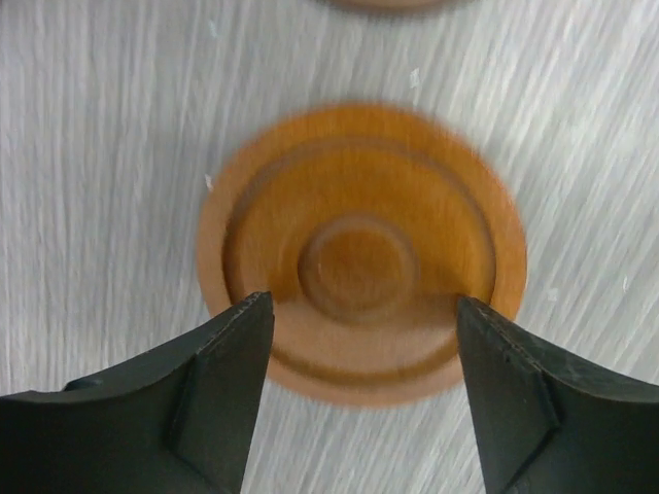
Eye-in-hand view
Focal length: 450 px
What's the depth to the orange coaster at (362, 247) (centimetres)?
I'd estimate 14.8 cm.

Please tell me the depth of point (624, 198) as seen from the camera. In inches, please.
5.3 in or so.

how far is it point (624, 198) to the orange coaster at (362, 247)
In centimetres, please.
Looks like 8.6 cm.

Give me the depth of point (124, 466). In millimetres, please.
Its depth is about 64 mm.

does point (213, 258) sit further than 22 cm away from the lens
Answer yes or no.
No.

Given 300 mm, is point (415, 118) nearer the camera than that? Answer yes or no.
Yes.

